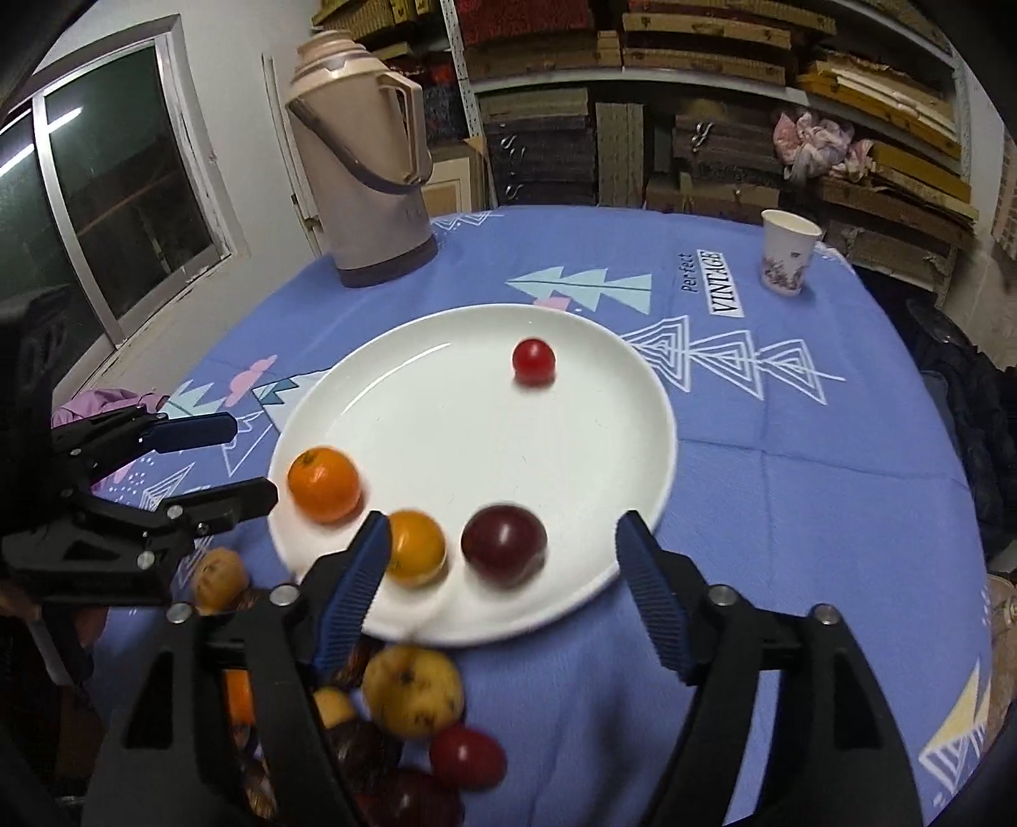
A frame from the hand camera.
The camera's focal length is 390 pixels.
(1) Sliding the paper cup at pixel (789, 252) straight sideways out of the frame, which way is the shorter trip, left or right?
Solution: right
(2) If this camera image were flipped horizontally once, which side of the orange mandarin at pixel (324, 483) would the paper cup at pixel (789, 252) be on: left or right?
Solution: left
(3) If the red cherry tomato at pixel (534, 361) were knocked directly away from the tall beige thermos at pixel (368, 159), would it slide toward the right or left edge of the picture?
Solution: right
